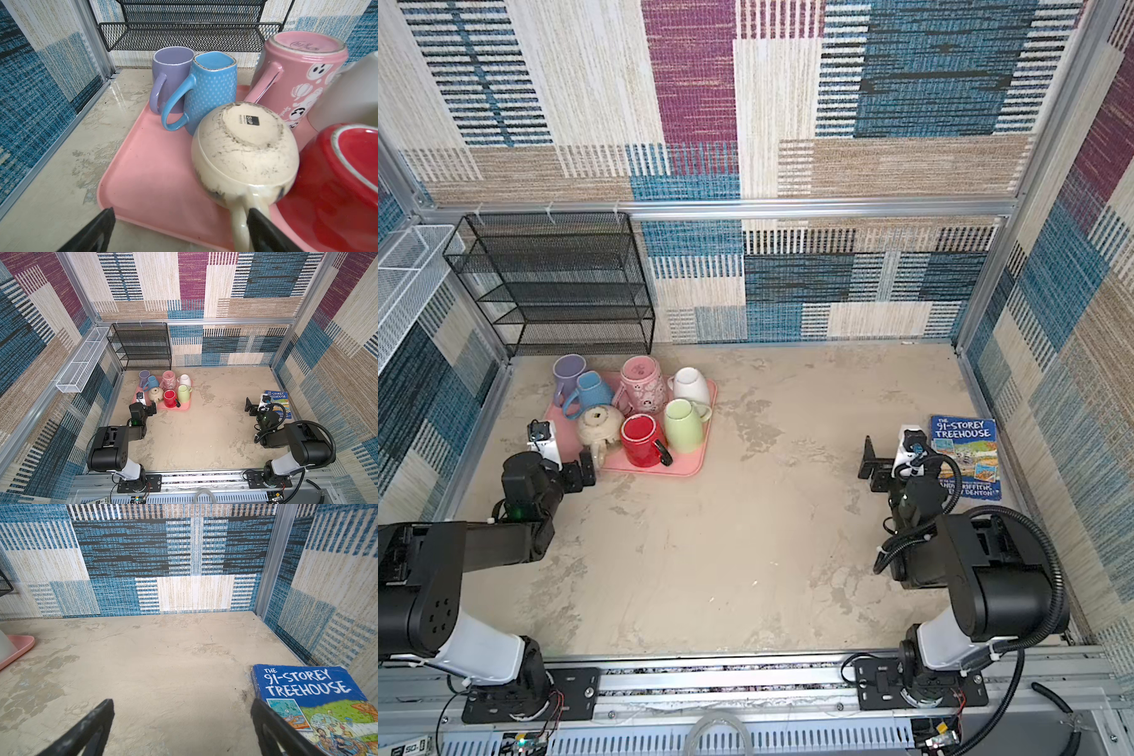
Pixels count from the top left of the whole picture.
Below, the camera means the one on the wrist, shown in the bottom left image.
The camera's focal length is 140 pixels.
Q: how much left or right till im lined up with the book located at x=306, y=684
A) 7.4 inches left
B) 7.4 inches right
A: B
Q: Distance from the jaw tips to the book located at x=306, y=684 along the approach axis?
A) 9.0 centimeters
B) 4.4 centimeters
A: A
